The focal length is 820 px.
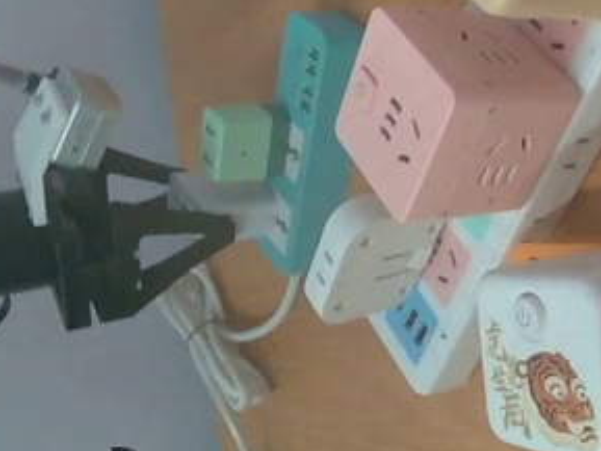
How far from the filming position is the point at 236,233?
50.3 centimetres

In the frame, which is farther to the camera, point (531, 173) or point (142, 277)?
point (142, 277)

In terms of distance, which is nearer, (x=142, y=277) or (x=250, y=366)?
(x=142, y=277)

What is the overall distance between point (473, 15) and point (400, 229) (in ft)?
0.307

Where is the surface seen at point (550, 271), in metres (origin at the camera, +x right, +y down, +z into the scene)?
(0.073, 0.013, 0.232)

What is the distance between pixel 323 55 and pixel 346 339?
0.178m

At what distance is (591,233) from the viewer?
324 millimetres

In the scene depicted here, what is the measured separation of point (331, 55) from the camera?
1.490 ft

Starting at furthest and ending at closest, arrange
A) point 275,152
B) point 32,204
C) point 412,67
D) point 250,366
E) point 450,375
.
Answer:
point 250,366
point 275,152
point 32,204
point 450,375
point 412,67

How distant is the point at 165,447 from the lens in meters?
0.778

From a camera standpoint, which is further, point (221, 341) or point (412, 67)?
point (221, 341)

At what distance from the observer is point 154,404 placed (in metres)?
0.776

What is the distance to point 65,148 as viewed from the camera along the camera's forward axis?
1.405ft

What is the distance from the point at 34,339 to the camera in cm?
73.7

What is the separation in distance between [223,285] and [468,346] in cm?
33.6

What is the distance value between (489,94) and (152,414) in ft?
1.925

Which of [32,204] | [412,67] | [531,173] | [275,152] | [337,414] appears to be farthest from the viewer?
[337,414]

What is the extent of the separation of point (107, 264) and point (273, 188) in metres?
0.114

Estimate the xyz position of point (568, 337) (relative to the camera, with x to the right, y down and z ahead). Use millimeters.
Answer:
(75, 32, 221)

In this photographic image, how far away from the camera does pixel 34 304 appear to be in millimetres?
740

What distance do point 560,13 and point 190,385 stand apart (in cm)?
61.1

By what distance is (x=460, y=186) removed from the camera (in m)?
0.290

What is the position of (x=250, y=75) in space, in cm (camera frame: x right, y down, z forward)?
(-3.4, -10.7, 59.9)
